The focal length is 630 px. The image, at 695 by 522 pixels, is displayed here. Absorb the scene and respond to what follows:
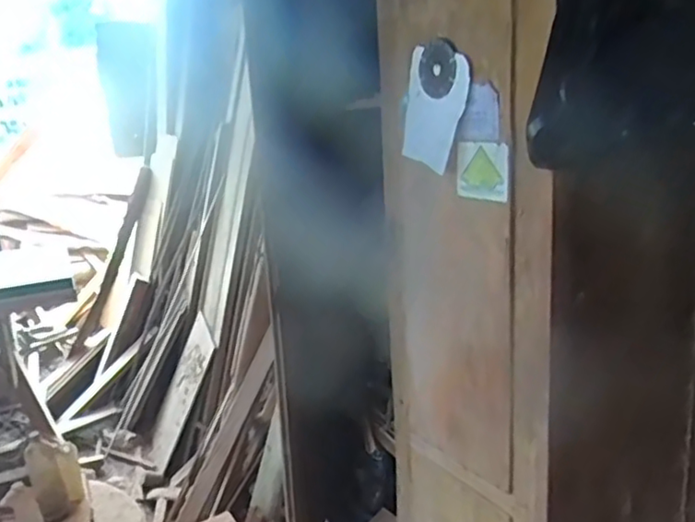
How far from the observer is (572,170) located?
1.009 m

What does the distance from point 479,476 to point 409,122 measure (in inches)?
28.32

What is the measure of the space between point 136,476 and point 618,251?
2224 millimetres

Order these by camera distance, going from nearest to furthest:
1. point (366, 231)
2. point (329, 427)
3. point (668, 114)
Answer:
point (668, 114) → point (366, 231) → point (329, 427)

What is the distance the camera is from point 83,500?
2.271 meters

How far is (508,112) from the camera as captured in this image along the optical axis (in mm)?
1049

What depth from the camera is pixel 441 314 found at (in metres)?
1.204

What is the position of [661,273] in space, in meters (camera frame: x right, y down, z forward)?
(0.623, 0.025, 1.243)

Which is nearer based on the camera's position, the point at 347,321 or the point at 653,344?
the point at 653,344

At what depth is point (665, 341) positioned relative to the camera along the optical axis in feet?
4.041

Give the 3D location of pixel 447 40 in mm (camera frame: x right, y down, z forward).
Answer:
(191, -422, 1197)

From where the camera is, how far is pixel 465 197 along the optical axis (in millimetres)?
1165

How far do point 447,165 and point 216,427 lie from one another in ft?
5.175

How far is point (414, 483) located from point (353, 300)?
0.598 meters

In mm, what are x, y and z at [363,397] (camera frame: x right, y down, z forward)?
(48, 409, 1882)

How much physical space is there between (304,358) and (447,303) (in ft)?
2.669

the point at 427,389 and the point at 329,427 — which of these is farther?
the point at 329,427

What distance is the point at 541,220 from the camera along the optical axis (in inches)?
40.71

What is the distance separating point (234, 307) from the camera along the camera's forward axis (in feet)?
8.236

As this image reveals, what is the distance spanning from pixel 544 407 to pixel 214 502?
5.223ft

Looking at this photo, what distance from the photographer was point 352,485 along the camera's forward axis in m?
1.885

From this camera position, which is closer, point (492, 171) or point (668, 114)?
point (668, 114)

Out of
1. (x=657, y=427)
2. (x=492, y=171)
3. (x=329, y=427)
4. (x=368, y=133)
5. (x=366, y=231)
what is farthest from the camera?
(x=329, y=427)
